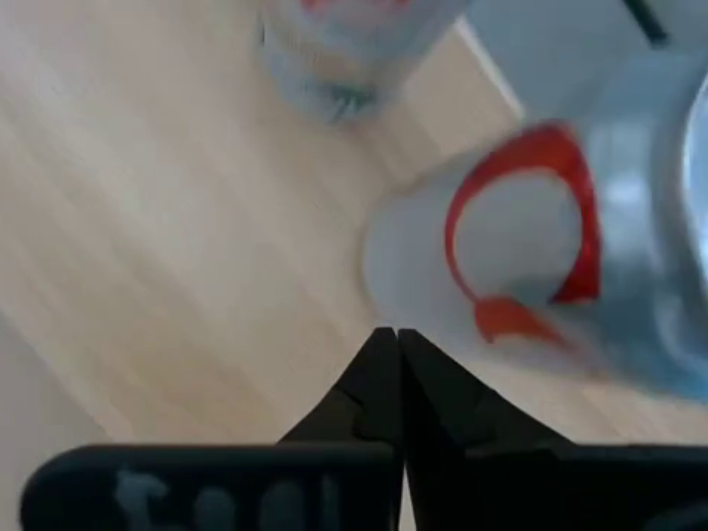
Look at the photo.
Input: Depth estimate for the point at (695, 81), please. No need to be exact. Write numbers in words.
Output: seventy-four millimetres
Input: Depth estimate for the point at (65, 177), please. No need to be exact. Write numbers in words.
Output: one hundred fifty-one millimetres
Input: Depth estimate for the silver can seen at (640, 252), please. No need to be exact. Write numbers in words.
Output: seventy-nine millimetres
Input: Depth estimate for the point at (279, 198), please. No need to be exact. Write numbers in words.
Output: one hundred seventy-one millimetres
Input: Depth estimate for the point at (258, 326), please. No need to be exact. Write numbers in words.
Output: one hundred sixty-three millimetres
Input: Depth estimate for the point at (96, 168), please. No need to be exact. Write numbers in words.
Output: one hundred fifty-four millimetres
